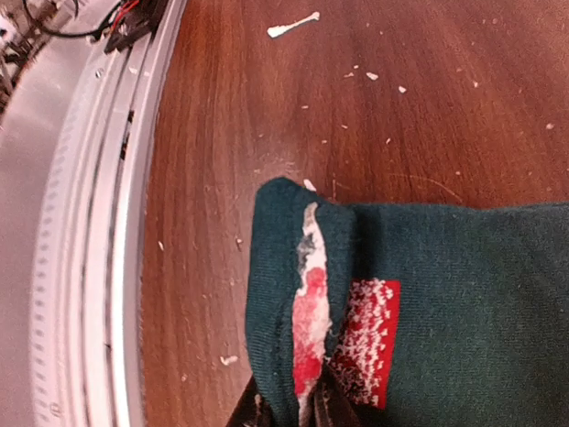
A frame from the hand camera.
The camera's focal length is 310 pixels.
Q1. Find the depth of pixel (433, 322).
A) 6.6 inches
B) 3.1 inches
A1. B

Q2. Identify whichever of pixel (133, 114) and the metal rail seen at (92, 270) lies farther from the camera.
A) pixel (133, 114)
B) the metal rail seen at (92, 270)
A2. A

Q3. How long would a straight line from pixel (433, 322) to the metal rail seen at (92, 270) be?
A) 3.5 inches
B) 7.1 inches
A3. B

